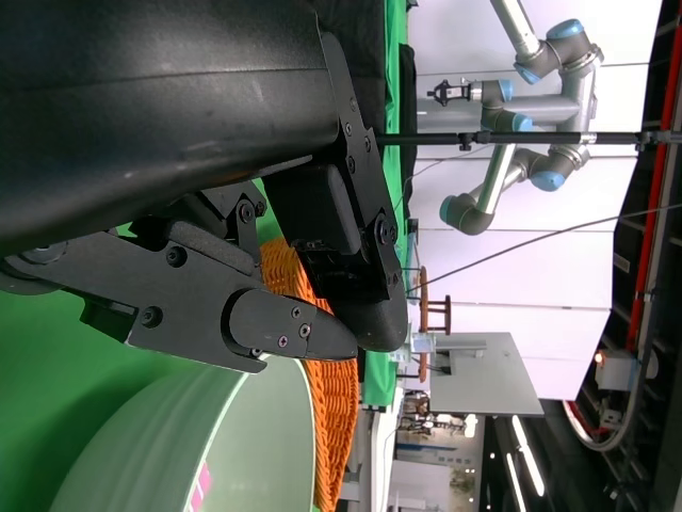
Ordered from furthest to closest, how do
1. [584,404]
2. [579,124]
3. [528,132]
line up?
[584,404], [579,124], [528,132]

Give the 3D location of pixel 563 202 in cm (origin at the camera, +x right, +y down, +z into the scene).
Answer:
(107.2, -27.3, 206.1)

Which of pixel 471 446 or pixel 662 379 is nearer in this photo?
pixel 662 379

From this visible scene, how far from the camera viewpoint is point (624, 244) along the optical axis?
15.904 ft

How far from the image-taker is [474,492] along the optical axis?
6.032 meters

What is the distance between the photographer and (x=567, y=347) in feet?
7.475

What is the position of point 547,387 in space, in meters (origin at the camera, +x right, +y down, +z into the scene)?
(1.188, 0.782, 2.466)

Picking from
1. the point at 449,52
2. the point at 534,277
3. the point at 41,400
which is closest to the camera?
the point at 41,400

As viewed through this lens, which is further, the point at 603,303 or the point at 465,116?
the point at 603,303

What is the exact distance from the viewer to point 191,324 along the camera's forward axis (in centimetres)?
9.3

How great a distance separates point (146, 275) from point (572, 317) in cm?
244.7

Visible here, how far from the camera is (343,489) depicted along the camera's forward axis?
1.241m

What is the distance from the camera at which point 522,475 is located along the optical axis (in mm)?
5863

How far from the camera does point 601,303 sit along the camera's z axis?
7.043 ft

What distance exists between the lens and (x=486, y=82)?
1420 millimetres

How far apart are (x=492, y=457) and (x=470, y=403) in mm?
5584

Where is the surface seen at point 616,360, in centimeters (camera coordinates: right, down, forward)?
(283.0, 108.8, 433.8)

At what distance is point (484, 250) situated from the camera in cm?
225.6

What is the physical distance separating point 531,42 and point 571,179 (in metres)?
0.756

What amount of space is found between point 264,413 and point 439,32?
2053 mm

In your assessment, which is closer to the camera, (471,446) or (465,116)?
(465,116)

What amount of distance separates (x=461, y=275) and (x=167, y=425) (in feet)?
7.125

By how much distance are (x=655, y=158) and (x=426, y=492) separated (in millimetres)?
5364
